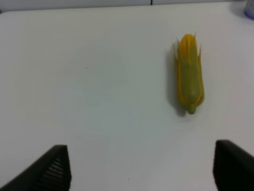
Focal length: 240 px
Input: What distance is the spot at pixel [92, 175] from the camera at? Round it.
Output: Close to 36 centimetres.
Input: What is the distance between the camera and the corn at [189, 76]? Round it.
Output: Roughly 43 centimetres.
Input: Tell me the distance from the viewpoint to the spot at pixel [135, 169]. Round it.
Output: About 36 centimetres from the camera.
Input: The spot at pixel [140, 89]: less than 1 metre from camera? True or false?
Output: True.
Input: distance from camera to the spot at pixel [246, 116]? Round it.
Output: Estimated at 42 centimetres.
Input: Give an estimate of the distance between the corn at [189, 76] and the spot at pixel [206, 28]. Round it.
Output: Best guess: 21 centimetres.
